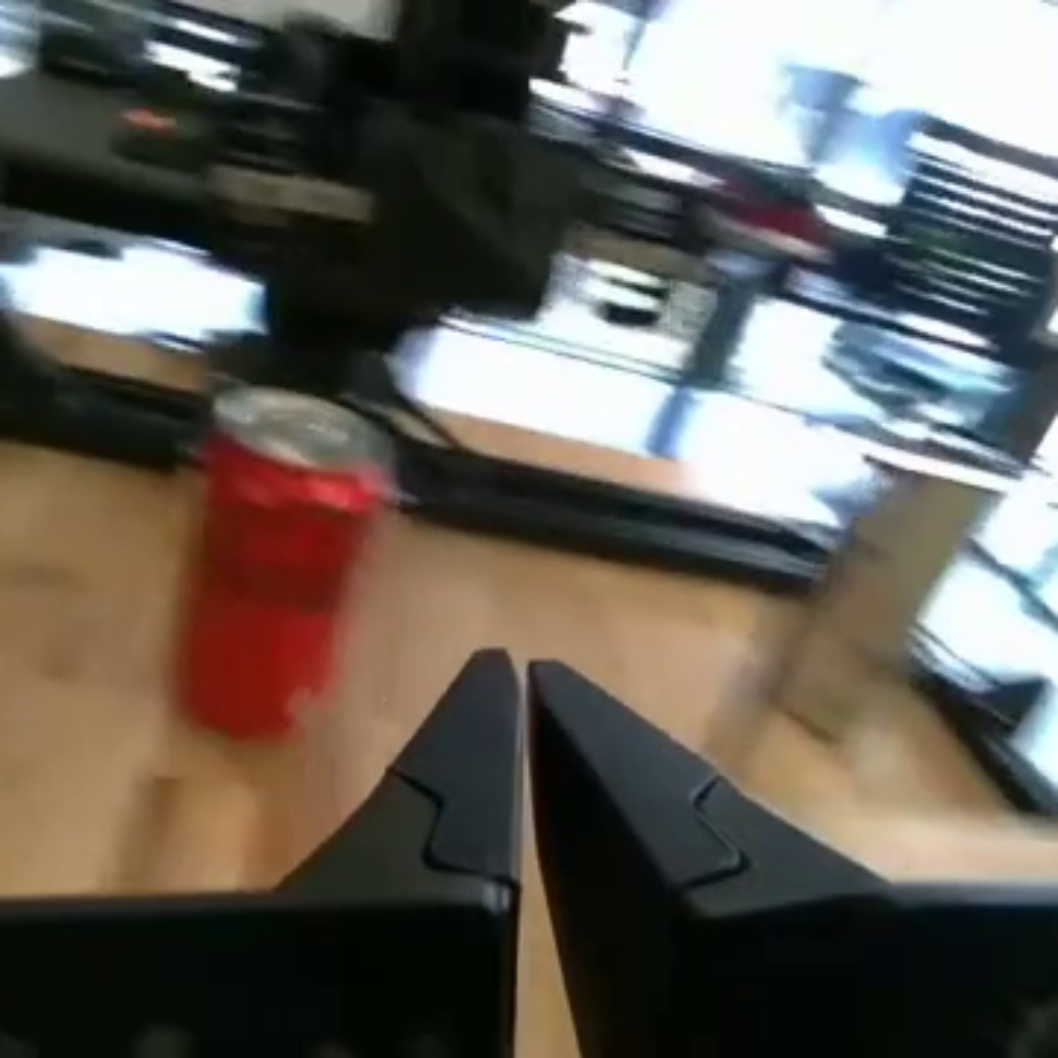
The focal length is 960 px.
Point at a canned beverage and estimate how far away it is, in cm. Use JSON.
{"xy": [295, 456], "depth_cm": 31.9}
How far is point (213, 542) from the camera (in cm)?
32.8
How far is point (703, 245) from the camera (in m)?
0.364
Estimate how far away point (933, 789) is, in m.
0.467
